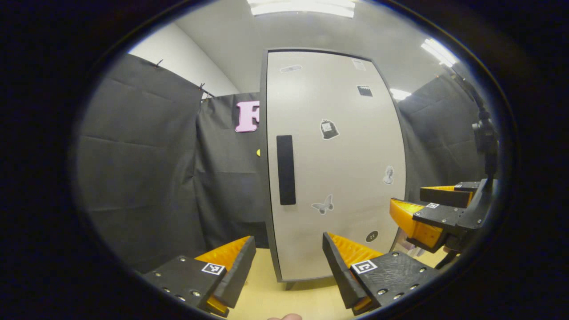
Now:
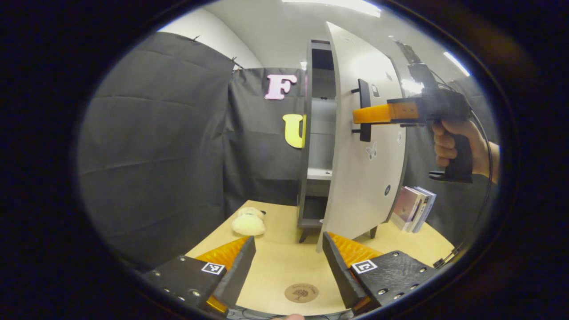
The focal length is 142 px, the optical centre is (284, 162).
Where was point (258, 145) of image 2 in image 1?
[232, 186]
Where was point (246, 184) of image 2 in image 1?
[227, 228]
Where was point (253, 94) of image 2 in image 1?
[223, 128]
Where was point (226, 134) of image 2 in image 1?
[197, 176]
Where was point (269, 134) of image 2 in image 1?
[243, 173]
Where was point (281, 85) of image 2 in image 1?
[252, 113]
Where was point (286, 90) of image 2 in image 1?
[257, 118]
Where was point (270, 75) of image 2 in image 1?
[239, 103]
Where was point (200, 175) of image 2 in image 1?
[175, 222]
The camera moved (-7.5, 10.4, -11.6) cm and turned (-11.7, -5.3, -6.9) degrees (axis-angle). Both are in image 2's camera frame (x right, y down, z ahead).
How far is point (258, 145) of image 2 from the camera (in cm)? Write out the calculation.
Match in image 1: (232, 186)
Lens distortion: too large to triangulate
Estimated depth ≈ 105.6 cm
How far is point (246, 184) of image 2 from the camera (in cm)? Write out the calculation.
Match in image 1: (227, 228)
Lens distortion: too large to triangulate
Estimated depth ≈ 108.9 cm
